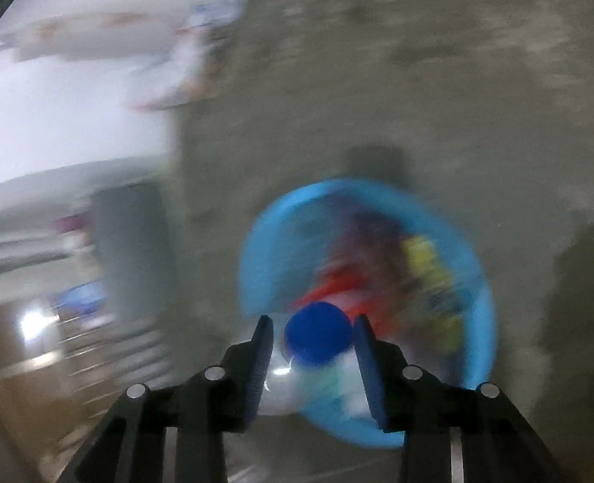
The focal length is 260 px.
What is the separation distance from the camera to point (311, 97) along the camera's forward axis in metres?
0.380

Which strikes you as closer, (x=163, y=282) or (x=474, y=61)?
(x=474, y=61)

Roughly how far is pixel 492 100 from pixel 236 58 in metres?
0.596

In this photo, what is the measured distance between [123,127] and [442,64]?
1109 millimetres

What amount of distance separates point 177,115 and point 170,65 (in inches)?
8.44

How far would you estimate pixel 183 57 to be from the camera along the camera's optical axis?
0.646 metres

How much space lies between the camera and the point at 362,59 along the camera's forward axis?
0.299 meters

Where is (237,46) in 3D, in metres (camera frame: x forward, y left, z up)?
(0.542, 0.162, 0.513)

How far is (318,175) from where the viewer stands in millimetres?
387

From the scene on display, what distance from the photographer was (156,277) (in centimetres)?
98.5

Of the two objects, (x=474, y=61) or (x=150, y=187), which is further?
(x=150, y=187)

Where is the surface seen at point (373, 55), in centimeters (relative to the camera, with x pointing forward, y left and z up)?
(28.4, -9.7, 25.5)

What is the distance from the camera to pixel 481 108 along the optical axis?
0.623 ft

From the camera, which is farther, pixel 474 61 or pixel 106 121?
pixel 106 121

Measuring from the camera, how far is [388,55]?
0.870ft

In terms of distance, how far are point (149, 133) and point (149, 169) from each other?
158mm

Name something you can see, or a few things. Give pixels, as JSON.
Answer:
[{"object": "blue cap", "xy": [319, 337]}, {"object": "bin", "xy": [481, 304]}]

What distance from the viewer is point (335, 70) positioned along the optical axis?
0.337 meters
